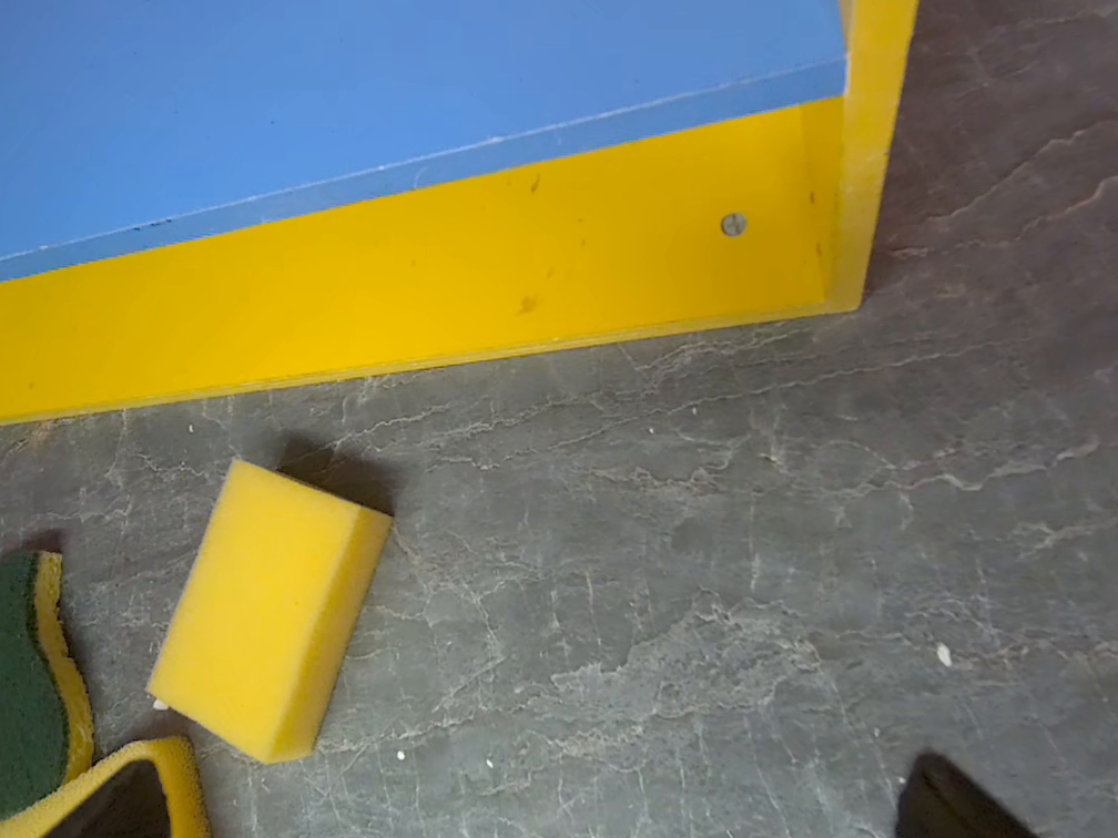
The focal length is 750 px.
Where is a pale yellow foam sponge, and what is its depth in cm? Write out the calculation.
Pixel: (248, 666)
Endpoints: (187, 586), (347, 646)
Span in the image = sqrt((347 - 187)^2 + (646 - 586)^2) = 171 px
Real span ≈ 7.3 cm
Distance = focal length * real span / span in the image = 750 * 7.3 / 171 = 32.0 cm
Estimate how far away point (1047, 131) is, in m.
0.278
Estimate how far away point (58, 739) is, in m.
0.335
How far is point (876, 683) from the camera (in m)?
0.252
